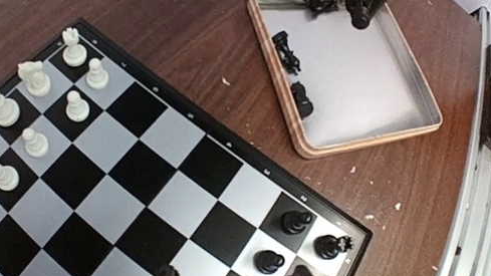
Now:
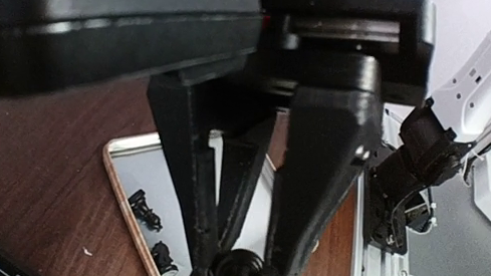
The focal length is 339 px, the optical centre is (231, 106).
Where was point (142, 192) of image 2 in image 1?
[284, 33]
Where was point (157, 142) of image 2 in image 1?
[300, 1]
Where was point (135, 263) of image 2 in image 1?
[270, 99]
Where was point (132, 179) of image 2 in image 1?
[273, 27]
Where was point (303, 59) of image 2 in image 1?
moved
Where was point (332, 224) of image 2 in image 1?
[454, 113]
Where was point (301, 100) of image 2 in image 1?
moved
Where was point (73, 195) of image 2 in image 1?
[217, 31]
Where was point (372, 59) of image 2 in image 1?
moved
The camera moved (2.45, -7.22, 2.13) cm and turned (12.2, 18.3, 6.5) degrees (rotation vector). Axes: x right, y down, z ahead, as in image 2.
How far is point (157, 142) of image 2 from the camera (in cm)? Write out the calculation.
In image 1: (300, 1)
Lens distortion: too large to triangulate
Depth by eye ~ 33.0 cm
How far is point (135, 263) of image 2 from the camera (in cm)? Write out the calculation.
In image 1: (270, 99)
Lens distortion: too large to triangulate
Depth by eye ~ 24.3 cm
